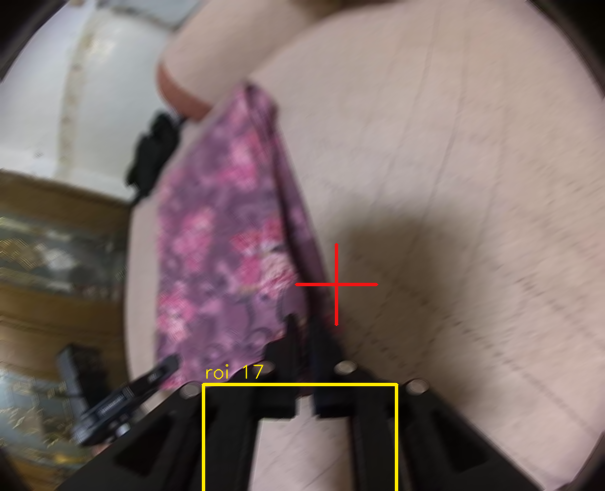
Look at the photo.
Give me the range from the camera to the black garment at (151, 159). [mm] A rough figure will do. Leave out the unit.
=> 492
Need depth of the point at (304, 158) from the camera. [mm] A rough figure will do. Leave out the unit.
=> 195
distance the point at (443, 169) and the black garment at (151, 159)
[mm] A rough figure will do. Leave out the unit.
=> 652
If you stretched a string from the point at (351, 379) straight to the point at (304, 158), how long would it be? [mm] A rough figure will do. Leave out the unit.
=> 183
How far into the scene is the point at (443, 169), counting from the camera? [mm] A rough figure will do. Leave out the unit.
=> 112
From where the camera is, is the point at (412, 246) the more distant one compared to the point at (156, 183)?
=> no
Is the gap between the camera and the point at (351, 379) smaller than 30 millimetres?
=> no
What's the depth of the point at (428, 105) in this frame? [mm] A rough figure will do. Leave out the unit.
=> 120
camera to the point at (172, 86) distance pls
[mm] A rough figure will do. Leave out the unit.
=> 375
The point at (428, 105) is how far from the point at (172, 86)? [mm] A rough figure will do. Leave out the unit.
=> 559
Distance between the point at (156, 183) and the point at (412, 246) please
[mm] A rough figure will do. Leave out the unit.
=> 654
